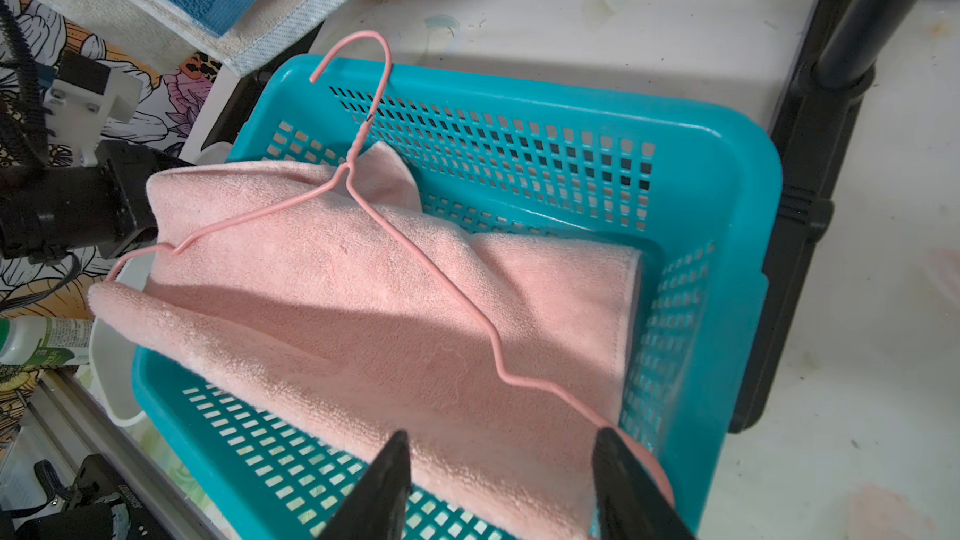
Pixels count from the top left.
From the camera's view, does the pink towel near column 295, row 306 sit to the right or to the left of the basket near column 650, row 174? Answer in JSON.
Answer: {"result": "left"}
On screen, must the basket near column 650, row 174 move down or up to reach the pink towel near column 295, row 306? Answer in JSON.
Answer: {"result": "down"}
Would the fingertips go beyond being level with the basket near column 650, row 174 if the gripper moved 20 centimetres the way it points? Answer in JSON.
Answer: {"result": true}
